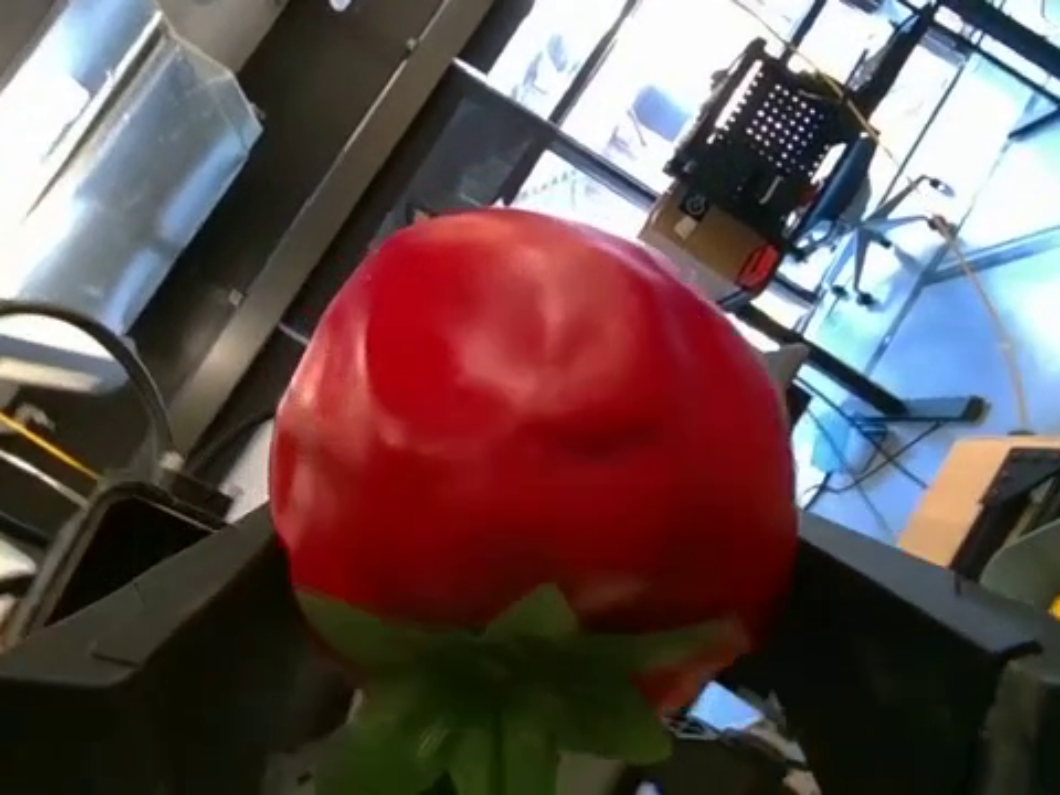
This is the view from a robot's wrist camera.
[request] What's the length of the vector from the green calyx at x=517, y=694 to the red fruit at x=531, y=429?
[reply] 3.3 centimeters
[request] What's the distance from my viewpoint to the green calyx at x=517, y=694?
[reply] 8.5 centimeters
[request] Before the grasp: does the red fruit at x=531, y=429 fit within a 8 centimeters grip aperture? Return a boolean.
[reply] true
[request] how long the red fruit at x=531, y=429 is?
[reply] 6.3 centimeters
